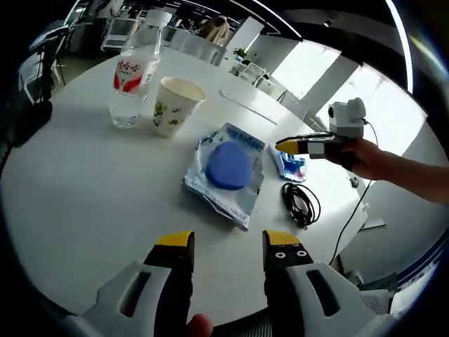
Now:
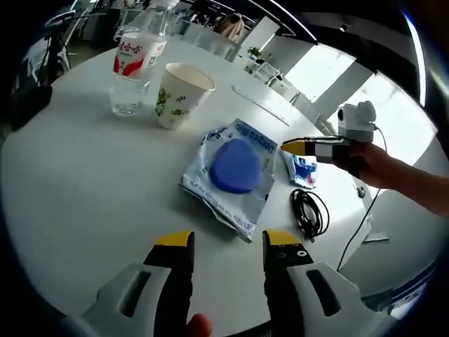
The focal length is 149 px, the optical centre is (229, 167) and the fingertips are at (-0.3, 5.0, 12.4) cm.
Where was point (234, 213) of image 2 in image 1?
[230, 206]
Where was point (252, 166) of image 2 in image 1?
[243, 165]
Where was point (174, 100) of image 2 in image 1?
[170, 111]
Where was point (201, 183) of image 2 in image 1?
[200, 182]
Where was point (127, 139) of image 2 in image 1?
[130, 148]
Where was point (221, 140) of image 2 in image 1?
[213, 143]
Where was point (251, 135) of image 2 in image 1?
[240, 137]
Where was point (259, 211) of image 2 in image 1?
[253, 204]
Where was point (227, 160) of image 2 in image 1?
[220, 161]
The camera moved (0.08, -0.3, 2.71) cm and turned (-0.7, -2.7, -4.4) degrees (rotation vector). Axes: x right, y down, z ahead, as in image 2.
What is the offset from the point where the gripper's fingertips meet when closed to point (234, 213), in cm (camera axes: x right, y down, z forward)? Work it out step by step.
In image 1: (230, 206)
Lens distortion: small
With the camera's turn undone = (230, 206) rotated by (0.7, 2.7, 4.4) degrees = (234, 204)
Disparity in y = 204 - 213 = -9 px, too small to triangulate
Estimated depth ~ 16.5 cm
Right of the camera ~ 0.6 cm
Down from the camera ~ 5.3 cm
From the fingertips = (right, down, depth) - fingertips = (0.6, 5.3, 16.5) - (-0.3, 5.0, 12.4) = (0.9, 0.3, 4.1) cm
Between the fingers? no
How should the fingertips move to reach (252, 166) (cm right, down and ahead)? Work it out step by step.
In image 1: (243, 165)
Lens distortion: small
With the camera's turn undone = (243, 165) rotated by (0.7, 2.7, 4.4) degrees = (250, 165)
Disparity in x = 250 - 252 = -2 px, too small to triangulate
Estimated depth ~ 23.6 cm
Right of the camera ~ 3.8 cm
Down from the camera ~ -0.1 cm
From the fingertips = (right, down, depth) - fingertips = (3.8, -0.1, 23.6) - (-0.3, 5.0, 12.4) = (4.1, -5.1, 11.2) cm
Between the fingers? no
